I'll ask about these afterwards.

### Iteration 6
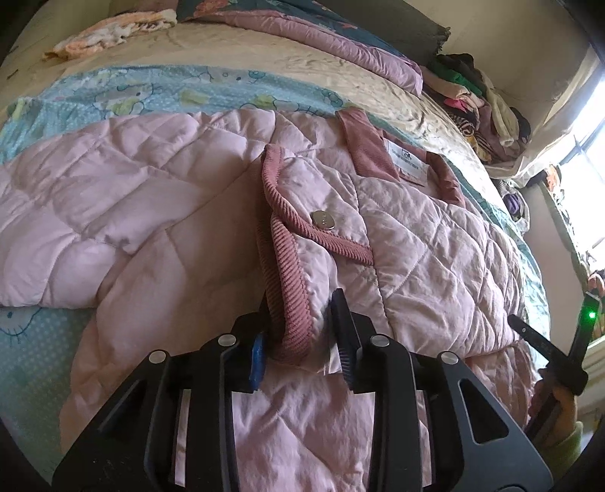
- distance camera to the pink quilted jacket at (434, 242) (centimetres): 17
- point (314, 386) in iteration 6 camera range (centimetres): 11

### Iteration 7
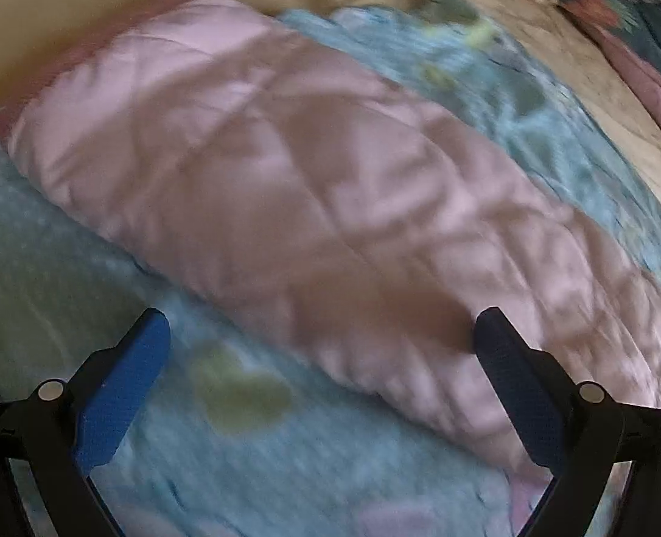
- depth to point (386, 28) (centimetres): 24
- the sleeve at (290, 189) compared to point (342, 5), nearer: sleeve at (290, 189)
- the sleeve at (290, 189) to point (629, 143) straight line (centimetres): 60
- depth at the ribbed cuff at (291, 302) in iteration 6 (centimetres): 9
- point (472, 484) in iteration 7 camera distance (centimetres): 13
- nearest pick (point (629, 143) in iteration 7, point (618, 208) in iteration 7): point (618, 208) in iteration 7
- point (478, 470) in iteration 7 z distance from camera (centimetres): 13
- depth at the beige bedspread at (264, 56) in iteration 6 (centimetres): 43
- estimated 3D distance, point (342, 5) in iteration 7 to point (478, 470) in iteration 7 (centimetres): 30
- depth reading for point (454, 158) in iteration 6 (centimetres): 55
